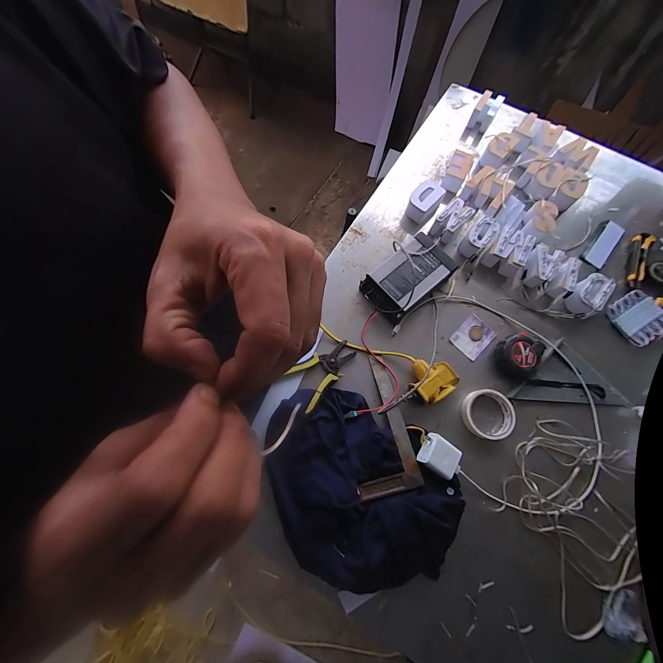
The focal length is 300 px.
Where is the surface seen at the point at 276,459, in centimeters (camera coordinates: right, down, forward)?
(-9.6, 22.2, 51.7)

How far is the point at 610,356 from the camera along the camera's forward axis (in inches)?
25.09

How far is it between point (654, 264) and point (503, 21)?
3.895 ft

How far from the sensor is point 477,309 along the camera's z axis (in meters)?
0.647

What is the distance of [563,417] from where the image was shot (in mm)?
580

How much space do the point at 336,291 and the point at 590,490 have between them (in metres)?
0.598

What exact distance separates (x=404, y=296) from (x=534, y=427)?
0.353 metres

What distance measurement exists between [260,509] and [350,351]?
316 mm

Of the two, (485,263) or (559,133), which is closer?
(485,263)

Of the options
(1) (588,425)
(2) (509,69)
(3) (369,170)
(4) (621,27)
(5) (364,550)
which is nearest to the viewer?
(5) (364,550)

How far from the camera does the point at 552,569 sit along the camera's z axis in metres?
0.522

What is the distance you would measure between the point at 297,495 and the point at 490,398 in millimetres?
403

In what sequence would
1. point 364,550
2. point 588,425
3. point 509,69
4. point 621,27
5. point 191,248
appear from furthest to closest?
point 509,69 > point 621,27 > point 588,425 > point 364,550 > point 191,248

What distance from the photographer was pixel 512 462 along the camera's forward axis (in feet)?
1.825

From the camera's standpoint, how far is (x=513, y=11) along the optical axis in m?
1.140

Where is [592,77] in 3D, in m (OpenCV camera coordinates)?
(1.021, -0.992, 1.169)

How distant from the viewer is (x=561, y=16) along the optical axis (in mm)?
1090

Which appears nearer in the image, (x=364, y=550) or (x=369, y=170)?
(x=364, y=550)

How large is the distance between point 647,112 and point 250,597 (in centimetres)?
243.0

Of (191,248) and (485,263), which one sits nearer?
(191,248)

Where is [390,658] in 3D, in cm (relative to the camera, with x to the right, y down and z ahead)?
(22.3, 124.3, 113.7)

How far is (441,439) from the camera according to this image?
521 mm

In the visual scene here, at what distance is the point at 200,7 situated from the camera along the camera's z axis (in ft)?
5.223
